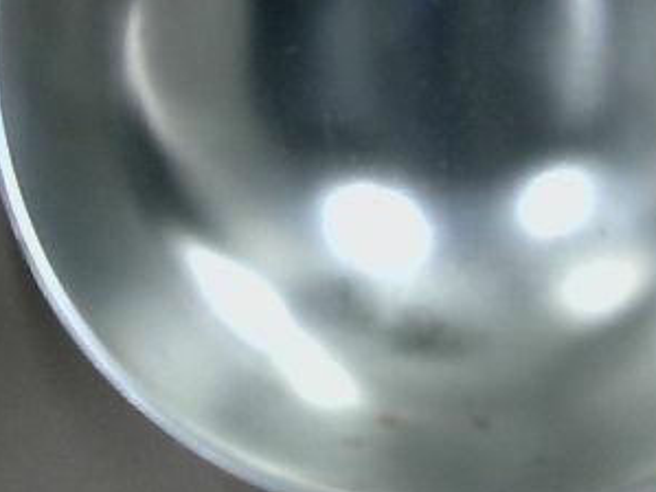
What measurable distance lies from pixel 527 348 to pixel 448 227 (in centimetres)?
1.7

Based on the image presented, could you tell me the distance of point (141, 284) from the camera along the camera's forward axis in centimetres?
11.8

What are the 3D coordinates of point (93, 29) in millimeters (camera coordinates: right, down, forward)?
(-28, -26, 120)

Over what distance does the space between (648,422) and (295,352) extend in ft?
0.134

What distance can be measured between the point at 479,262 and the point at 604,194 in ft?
0.056

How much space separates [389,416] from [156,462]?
61 mm

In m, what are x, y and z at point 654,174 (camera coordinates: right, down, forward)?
(0.039, -0.009, 0.121)

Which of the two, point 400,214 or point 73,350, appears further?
point 73,350

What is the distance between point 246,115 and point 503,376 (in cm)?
4.3

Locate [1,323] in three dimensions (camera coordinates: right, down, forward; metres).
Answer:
(-0.048, 0.011, 0.151)

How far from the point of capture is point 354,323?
11.9 centimetres

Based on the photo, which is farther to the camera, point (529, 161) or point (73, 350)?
point (73, 350)

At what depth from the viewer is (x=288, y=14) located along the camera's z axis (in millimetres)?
121

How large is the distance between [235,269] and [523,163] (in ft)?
0.120

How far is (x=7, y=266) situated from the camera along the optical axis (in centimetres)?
14.9

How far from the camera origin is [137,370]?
0.379 ft

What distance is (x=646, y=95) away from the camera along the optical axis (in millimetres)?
121

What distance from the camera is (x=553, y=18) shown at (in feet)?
0.397

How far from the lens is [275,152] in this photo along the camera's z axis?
0.122 meters

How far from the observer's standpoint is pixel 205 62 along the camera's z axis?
0.397ft

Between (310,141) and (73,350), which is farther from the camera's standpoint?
(73,350)
